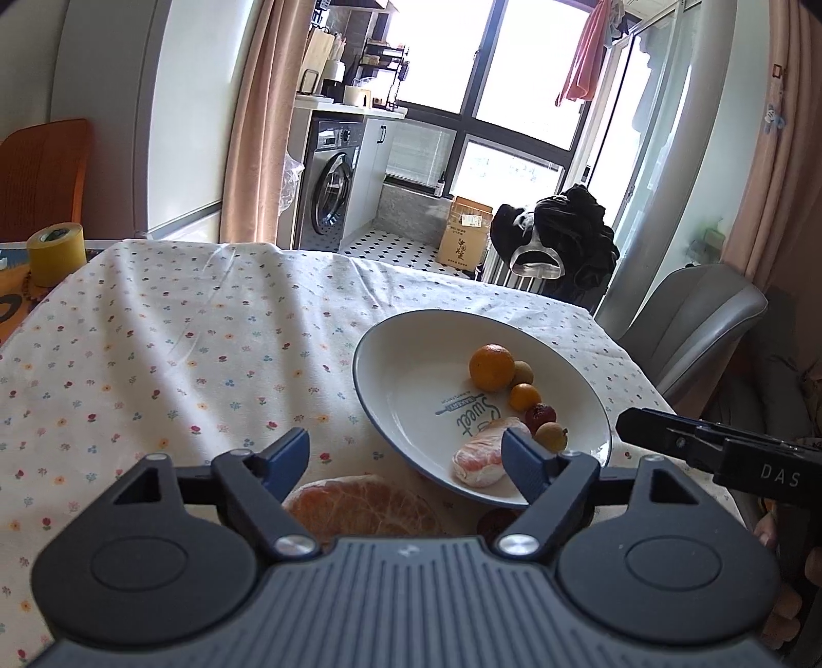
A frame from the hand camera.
Measuring x from the photo's centre, increasing to the left, is the dark red fruit @ (540, 413)'s horizontal error negative or positive?
(a) negative (b) positive
Answer: a
Would the dark red fruit @ (540, 413) appear on the right or left if this photo were shown mirrored?
(a) left (b) right
Answer: a
